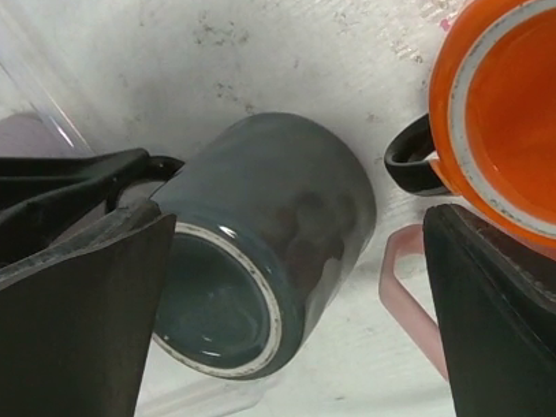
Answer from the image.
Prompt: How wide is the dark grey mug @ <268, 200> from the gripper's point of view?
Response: Best guess: 81 millimetres.

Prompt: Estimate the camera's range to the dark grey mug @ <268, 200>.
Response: Approximately 225 millimetres.

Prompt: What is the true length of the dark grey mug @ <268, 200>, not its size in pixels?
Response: around 116 millimetres

